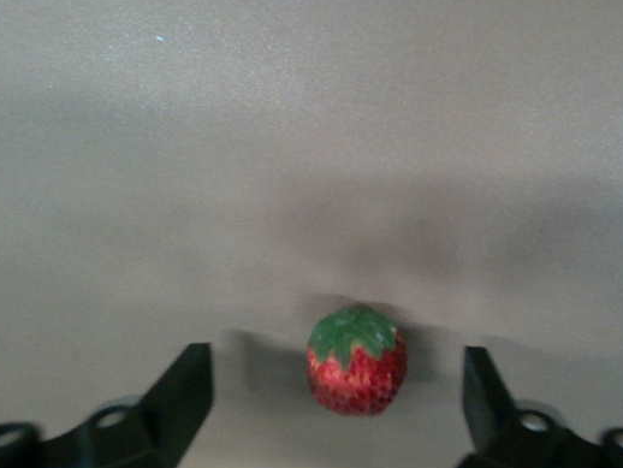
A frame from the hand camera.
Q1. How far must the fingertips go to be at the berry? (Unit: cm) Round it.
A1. 3

